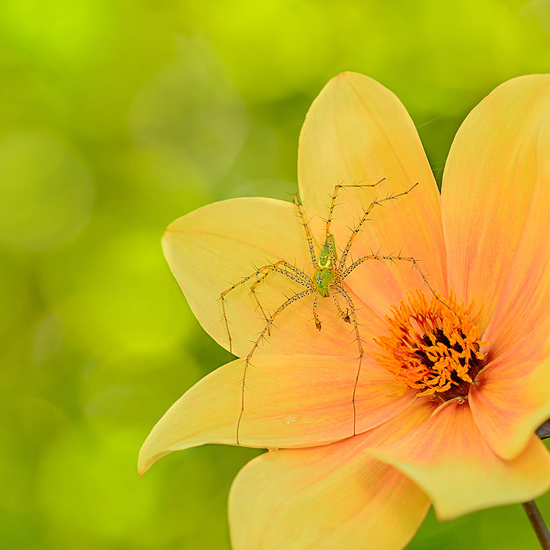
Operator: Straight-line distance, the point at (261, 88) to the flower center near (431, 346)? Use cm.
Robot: 9.4 cm.
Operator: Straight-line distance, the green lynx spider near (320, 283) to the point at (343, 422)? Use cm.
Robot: 2.3 cm.
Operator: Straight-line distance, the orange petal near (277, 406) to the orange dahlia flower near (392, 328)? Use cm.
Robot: 2.1 cm.
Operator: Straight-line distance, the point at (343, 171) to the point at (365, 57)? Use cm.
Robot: 6.4 cm.
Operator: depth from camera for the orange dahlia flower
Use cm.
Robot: 13.0 cm.
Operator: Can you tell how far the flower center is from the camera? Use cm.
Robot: 12.6 cm.
